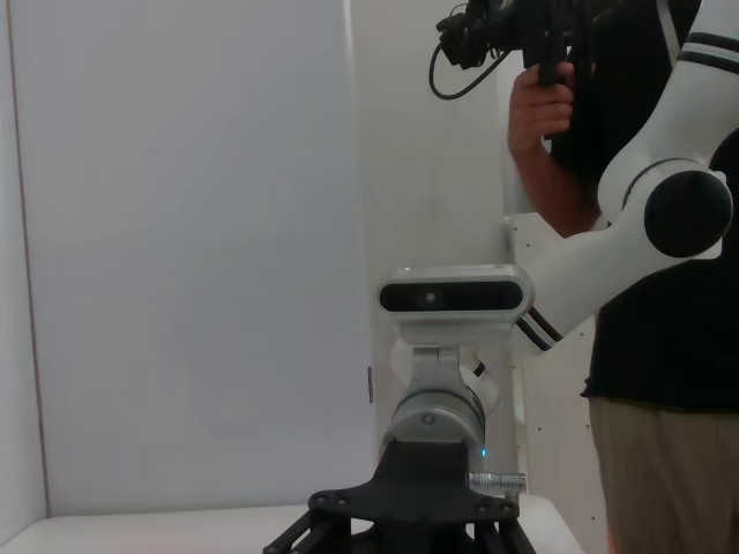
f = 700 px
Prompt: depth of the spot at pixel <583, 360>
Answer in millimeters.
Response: ~1493 millimeters.

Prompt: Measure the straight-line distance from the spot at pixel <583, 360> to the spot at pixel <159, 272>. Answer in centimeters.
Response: ~101.4 centimeters.

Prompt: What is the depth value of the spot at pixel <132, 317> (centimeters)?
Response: ~77.3 centimeters.

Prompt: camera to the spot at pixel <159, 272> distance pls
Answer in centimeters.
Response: ~76.9 centimeters.

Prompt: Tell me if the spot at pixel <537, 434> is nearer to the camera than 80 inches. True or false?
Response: True.

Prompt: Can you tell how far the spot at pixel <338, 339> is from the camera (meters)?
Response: ~0.769 meters.

